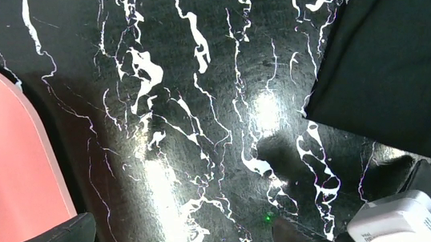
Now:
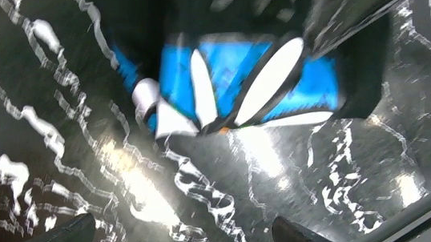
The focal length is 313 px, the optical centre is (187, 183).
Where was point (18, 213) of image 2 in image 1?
[133, 113]
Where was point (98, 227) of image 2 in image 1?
[203, 158]
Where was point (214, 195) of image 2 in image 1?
[325, 171]
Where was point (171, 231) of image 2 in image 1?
[269, 192]
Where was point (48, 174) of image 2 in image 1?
[179, 87]
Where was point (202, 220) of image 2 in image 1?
[301, 192]
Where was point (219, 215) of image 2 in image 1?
[321, 194]
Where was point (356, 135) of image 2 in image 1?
out of view
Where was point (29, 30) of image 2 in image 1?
out of view
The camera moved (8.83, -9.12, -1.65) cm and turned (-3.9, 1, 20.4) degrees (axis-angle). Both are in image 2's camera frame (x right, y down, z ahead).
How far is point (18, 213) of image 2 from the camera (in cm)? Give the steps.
Same point in image 1: (133, 113)
Lens distortion: small
With the camera's turn undone = (133, 113) rotated by (3.9, -1, -20.4) degrees = (101, 115)
Shift in y = 115 - 213 = -98 px
Pixels from centre = 115 - 183 = -68 px
Depth = (focal length × move down - pixels from centre × move ahead) / shift = (313 × (-9.12) - (-68) × (-1.65)) / (-98) = (-2854.56 - 112.2) / (-98) = -2966.76 / (-98) = 30.3 cm
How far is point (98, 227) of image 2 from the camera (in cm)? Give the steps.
Same point in image 1: (203, 158)
Lens distortion: small
With the camera's turn undone = (203, 158) rotated by (3.9, -1, -20.4) degrees = (184, 134)
Shift in y = 134 - 227 = -93 px
Pixels from centre = 134 - 183 = -49 px
Depth = (focal length × move down - pixels from centre × move ahead) / shift = (313 × (-9.12) - (-49) × (-1.65)) / (-93) = (-2854.56 - 80.85) / (-93) = -2935.41 / (-93) = 31.6 cm
